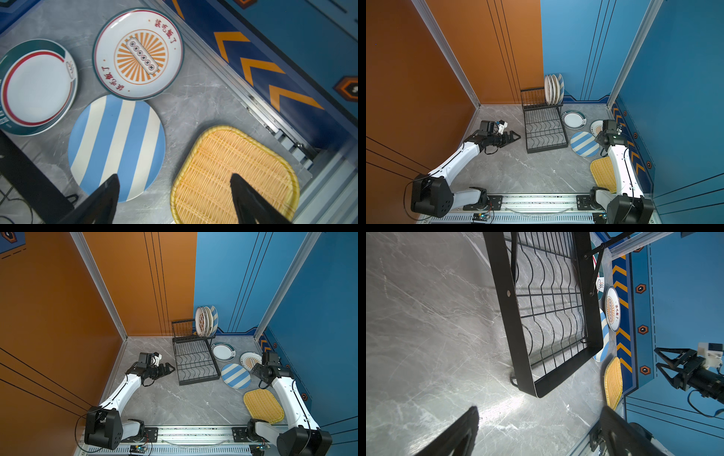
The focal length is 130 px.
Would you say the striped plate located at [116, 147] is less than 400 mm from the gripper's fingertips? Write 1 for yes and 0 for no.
1

